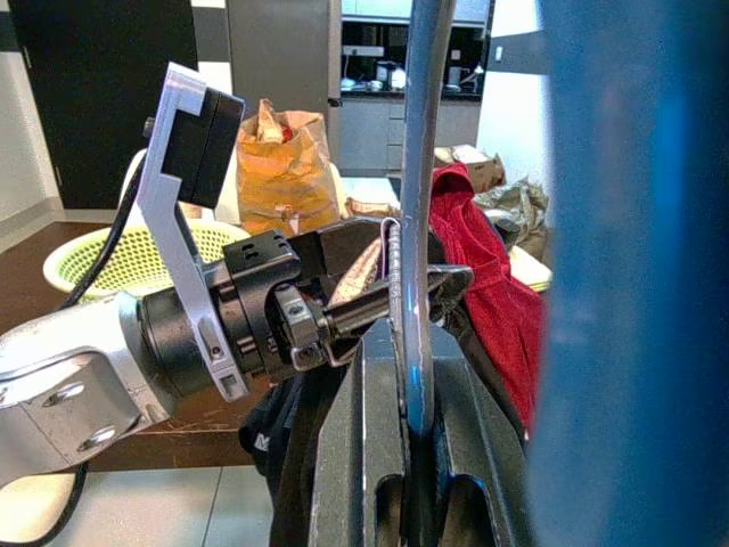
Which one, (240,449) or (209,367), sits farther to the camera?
(240,449)

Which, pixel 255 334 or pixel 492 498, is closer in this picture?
pixel 492 498

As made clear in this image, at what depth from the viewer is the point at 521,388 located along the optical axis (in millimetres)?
476

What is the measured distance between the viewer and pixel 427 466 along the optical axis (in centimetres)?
7.1

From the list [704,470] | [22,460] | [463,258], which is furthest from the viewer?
[463,258]

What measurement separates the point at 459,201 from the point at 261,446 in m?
0.372

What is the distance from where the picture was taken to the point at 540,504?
0.064 meters

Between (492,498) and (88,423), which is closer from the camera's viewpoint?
(492,498)

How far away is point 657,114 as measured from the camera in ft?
0.155

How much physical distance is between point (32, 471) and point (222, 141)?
156 millimetres

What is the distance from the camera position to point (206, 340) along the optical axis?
0.614 ft

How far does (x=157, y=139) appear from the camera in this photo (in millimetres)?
153

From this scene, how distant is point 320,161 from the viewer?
826mm

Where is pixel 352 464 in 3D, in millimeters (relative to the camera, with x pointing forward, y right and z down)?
(65, -1, 28)

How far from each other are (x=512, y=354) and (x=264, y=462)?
0.287 m

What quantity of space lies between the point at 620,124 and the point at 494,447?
47mm

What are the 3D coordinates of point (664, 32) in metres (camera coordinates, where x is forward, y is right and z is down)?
(0.045, 0.029, -0.023)

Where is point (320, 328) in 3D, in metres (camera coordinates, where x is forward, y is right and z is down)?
(0.177, -0.016, 0.024)

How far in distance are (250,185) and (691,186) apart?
0.790 m

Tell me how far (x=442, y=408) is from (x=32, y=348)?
182 mm

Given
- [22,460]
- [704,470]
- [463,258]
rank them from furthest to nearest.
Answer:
1. [463,258]
2. [22,460]
3. [704,470]

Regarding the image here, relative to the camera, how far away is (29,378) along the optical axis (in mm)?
176

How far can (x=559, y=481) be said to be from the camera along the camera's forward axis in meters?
0.063
